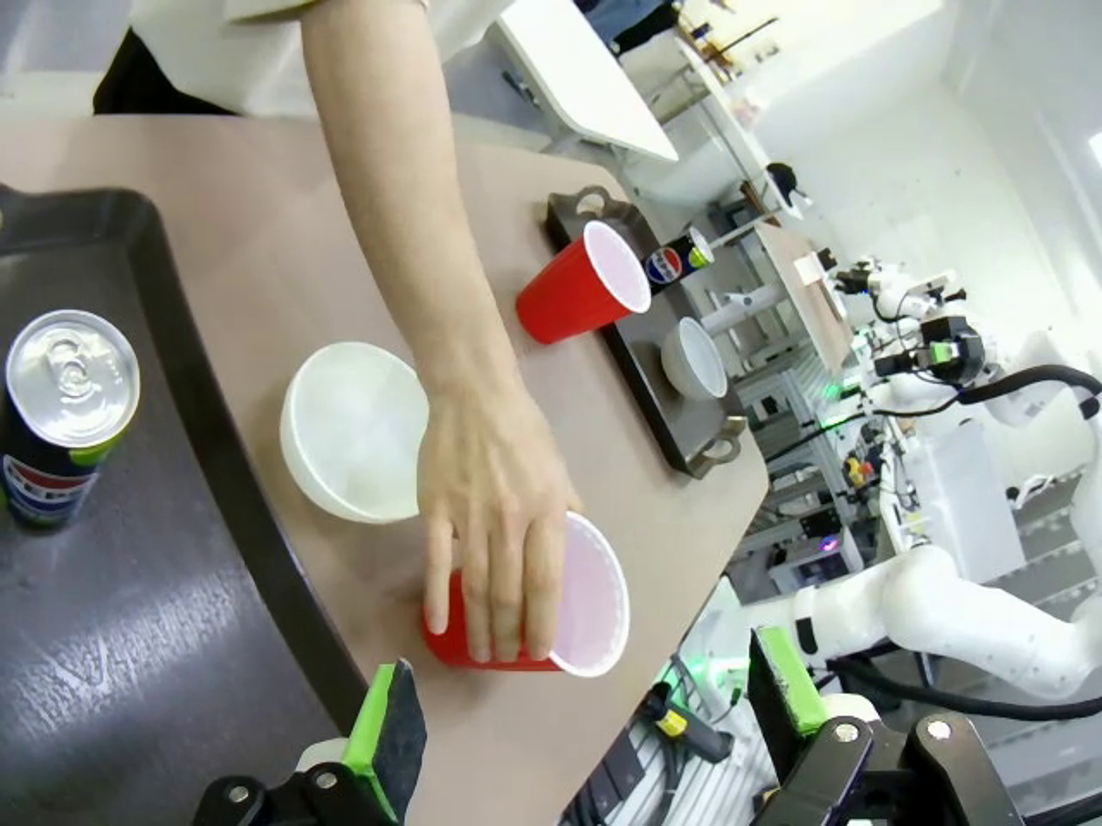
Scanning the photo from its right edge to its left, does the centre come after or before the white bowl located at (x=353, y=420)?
Before.
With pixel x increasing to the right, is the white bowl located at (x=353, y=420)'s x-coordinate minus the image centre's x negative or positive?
Negative.
